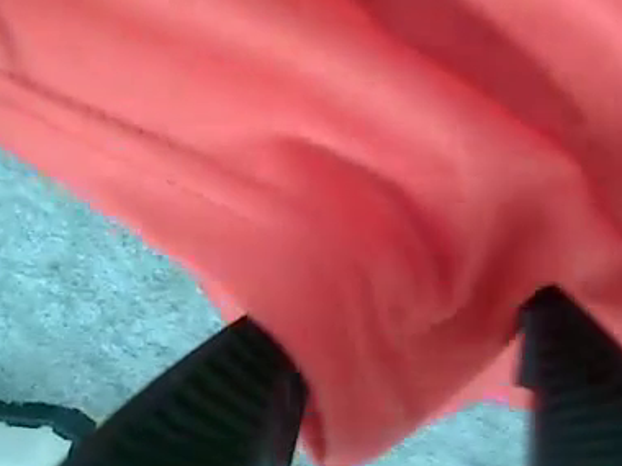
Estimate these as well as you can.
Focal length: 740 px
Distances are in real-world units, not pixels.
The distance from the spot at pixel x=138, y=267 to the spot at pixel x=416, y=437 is 8 cm.
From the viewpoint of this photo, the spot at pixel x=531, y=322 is 11 cm away.
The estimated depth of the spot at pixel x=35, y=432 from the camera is 24 cm.
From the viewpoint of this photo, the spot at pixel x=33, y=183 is 17 cm away.
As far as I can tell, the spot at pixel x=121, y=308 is 19 cm from the camera.
